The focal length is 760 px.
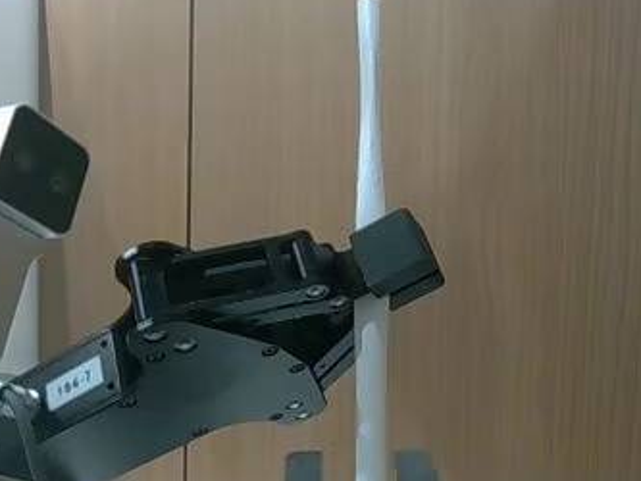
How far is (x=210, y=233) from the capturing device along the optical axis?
0.66 m

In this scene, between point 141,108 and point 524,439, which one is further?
point 141,108

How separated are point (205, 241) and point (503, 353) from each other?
1.046 ft

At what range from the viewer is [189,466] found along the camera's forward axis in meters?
0.69

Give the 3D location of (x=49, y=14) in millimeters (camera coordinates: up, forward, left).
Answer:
(268, 927, 324)

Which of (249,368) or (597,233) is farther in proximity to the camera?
(597,233)

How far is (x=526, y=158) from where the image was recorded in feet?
1.40

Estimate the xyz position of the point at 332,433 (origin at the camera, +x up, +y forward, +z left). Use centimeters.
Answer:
(-14.0, 54.0, -0.8)

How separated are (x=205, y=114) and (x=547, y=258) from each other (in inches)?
14.14

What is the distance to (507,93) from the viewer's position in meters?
0.44

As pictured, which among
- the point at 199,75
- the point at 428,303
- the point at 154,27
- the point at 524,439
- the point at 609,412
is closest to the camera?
the point at 609,412

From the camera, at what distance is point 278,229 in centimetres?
59.0

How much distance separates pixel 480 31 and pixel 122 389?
311 millimetres

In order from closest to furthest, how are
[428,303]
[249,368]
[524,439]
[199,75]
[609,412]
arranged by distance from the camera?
[249,368] < [609,412] < [524,439] < [428,303] < [199,75]

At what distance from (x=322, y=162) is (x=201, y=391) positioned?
322mm

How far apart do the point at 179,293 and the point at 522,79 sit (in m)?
0.27

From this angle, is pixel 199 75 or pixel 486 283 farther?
pixel 199 75

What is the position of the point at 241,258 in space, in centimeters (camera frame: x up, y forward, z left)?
(-0.6, 22.9, 2.4)

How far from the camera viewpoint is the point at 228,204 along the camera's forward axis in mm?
642

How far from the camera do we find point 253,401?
26.1 centimetres

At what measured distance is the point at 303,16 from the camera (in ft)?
1.88

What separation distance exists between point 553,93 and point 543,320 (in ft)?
0.40

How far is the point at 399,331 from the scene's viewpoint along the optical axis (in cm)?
49.3
